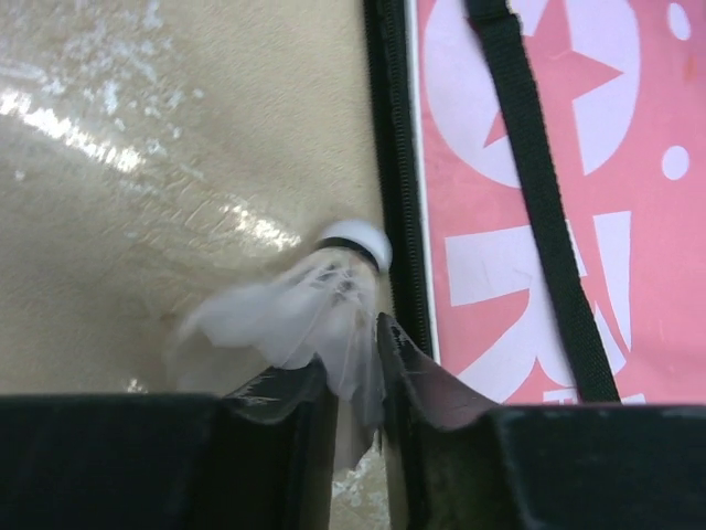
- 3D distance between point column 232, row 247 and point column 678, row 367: 224 millimetres
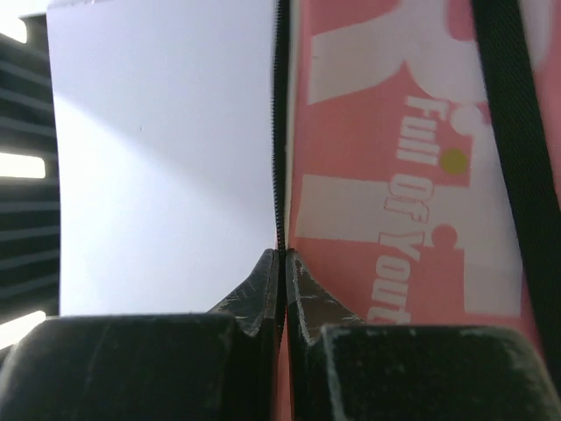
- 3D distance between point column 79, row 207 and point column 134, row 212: 117 millimetres
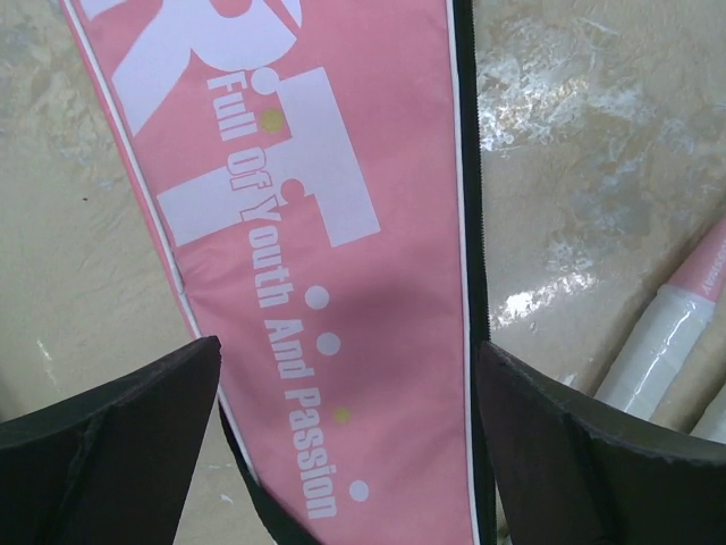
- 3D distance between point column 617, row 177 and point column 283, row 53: 175 millimetres
